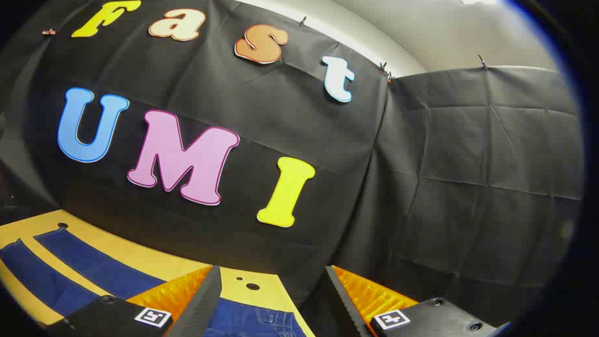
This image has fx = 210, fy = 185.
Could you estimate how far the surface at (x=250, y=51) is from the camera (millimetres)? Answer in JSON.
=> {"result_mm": 696}
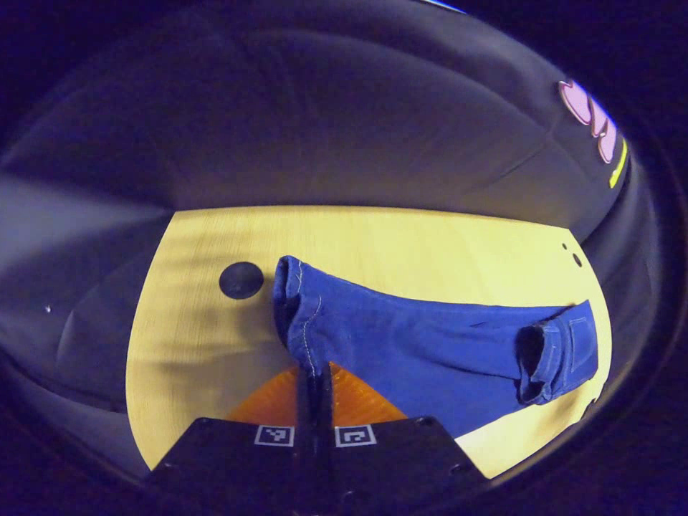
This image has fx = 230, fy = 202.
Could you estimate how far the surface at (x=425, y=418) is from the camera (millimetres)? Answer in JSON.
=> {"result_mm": 64}
